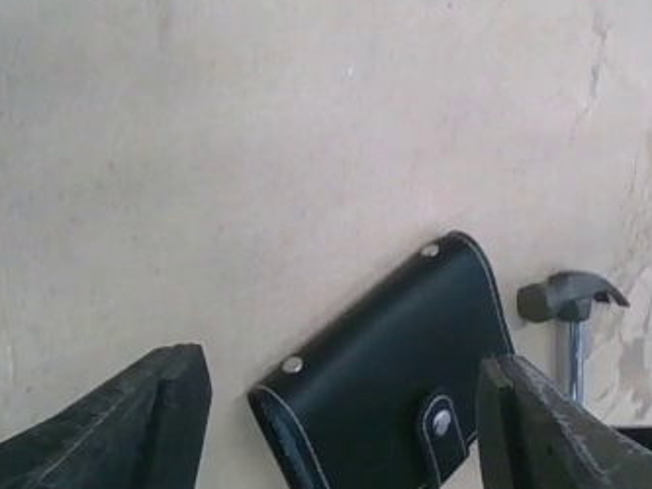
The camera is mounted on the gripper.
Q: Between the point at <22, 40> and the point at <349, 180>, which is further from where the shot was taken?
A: the point at <349, 180>
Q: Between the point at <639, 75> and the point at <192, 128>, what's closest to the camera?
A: the point at <192, 128>
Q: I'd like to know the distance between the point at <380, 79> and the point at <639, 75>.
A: ~174mm
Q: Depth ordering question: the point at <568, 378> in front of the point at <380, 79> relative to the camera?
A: no
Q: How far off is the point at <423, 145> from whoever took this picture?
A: ~320mm
